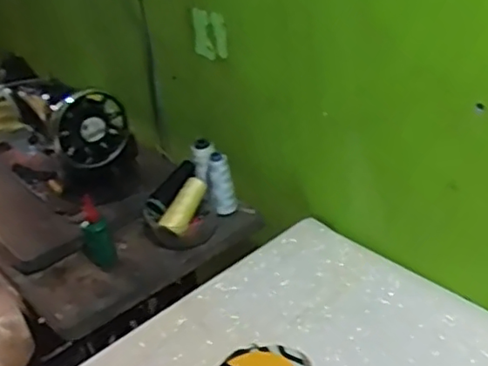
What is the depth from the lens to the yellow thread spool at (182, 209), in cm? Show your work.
Opposite edges: (198, 178), (169, 231)
Actual size across the view ≈ 10.3 cm
Apparent size = √((198 − 169)² + (231 − 178)²) = 60 px
Focal length ≈ 610 px
Distance = focal length × actual size / apparent size = 610 × 10.3 / 60 = 104.7 cm
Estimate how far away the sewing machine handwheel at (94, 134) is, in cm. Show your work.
Opposite edges: (89, 88), (89, 169)
Actual size across the view ≈ 14.1 cm
Apparent size = 169 − 88 = 81 px
Distance = focal length × actual size / apparent size = 610 × 14.1 / 81 = 106.2 cm
